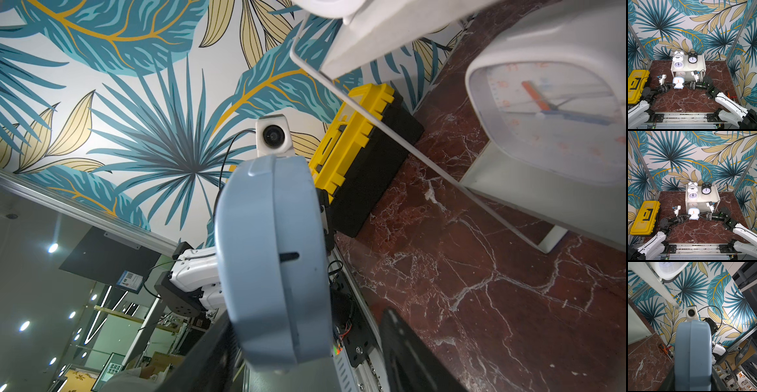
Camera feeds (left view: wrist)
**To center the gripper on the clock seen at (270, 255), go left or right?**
left

